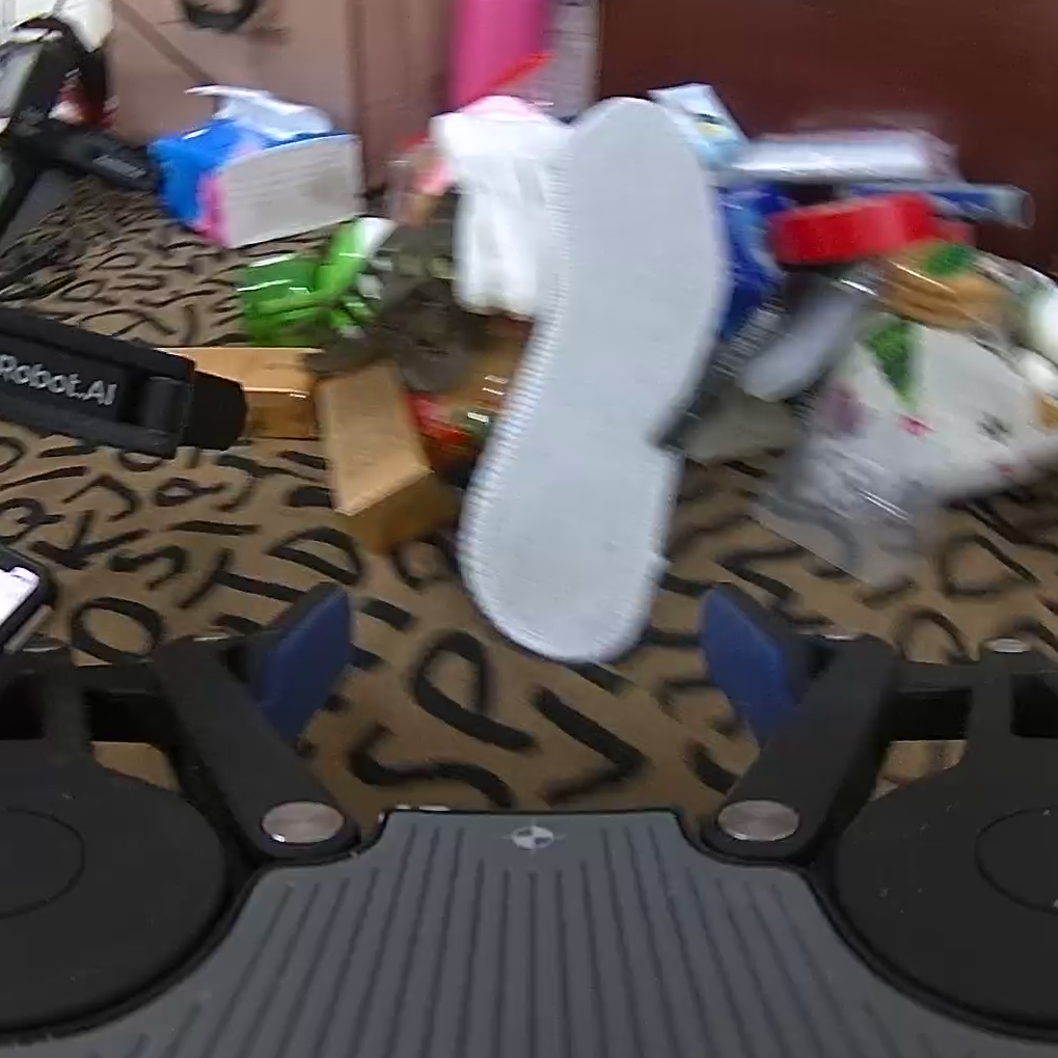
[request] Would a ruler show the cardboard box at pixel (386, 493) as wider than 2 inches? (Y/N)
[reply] N.
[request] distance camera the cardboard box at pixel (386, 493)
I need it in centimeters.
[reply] 24 centimeters.
